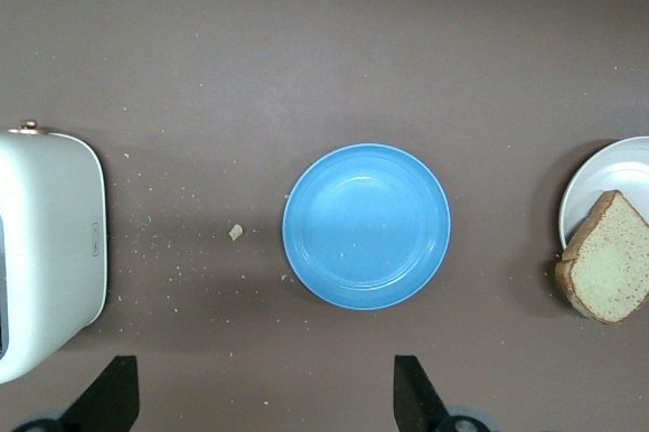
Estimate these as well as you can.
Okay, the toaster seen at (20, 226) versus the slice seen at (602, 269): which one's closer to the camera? The toaster sits closer.
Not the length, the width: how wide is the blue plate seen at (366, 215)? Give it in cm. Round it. Approximately 20 cm.
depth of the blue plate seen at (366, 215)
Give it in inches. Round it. The blue plate seen at (366, 215) sits about 21 in away.
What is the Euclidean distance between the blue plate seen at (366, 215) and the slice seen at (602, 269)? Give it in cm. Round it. Roughly 28 cm in a straight line.
